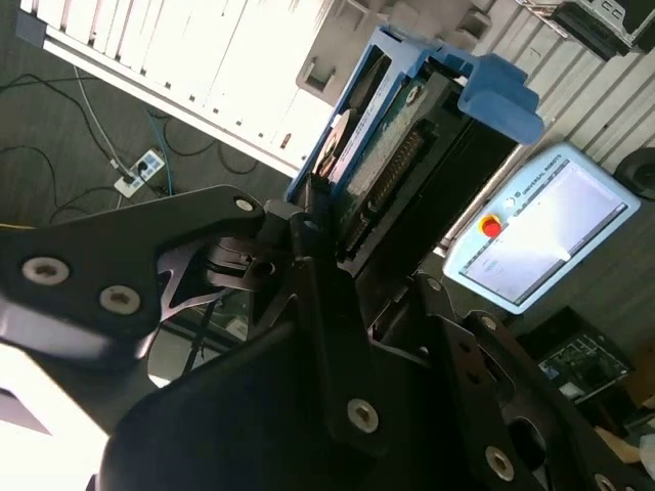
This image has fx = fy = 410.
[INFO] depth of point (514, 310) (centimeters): 81
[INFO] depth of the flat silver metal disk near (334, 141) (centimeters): 18
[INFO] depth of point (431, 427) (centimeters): 8
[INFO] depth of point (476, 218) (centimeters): 70
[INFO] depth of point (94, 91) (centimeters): 143
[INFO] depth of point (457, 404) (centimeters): 8
